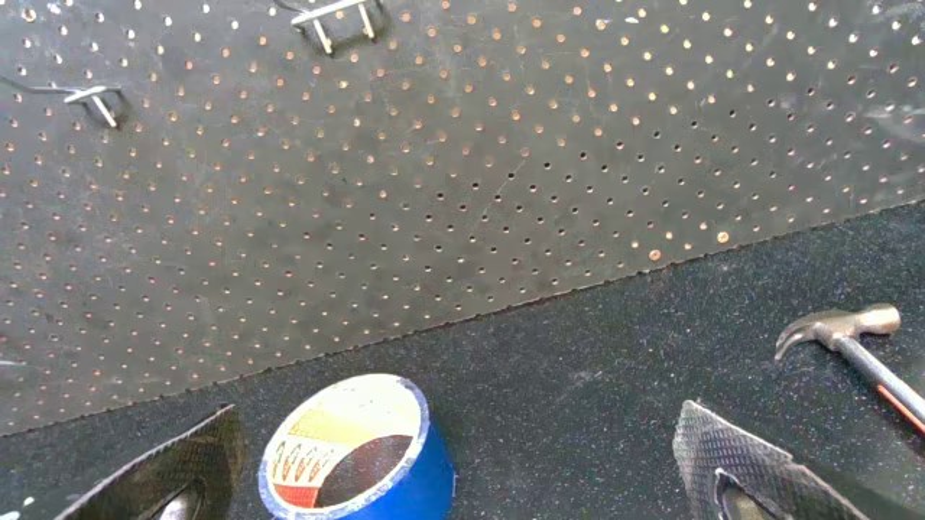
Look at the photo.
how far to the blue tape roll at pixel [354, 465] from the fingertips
0.218 m
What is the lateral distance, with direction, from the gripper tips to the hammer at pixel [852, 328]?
Right by 0.207 m
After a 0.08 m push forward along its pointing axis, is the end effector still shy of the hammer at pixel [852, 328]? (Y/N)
Y
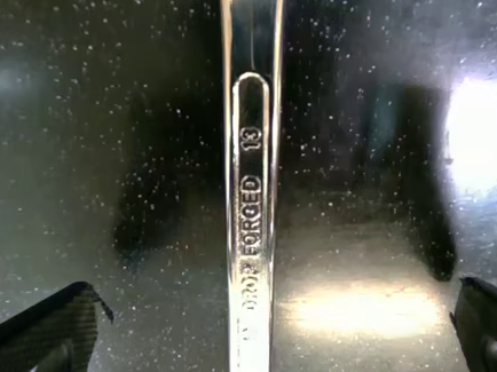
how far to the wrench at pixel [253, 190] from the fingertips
0.030 m
